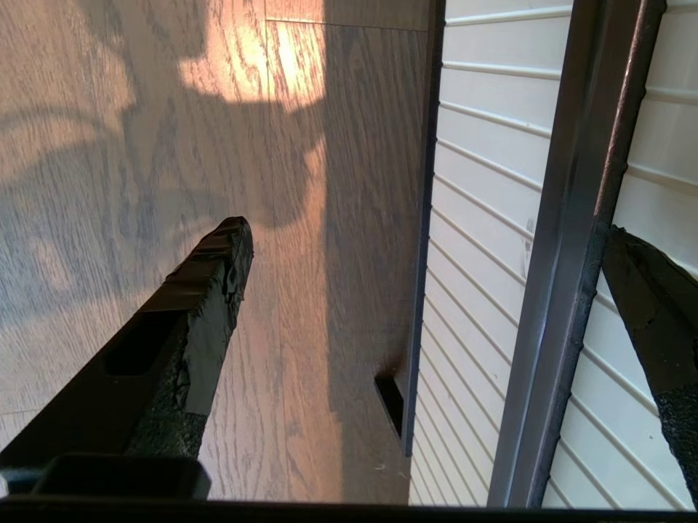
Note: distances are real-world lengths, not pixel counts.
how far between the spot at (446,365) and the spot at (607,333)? around 15.2 centimeters
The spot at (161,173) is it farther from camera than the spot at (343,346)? no
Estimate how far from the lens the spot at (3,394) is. around 41.0 centimeters
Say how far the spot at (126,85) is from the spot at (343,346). around 28.8 centimeters
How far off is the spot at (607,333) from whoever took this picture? around 14.5 centimeters
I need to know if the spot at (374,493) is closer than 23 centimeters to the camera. no
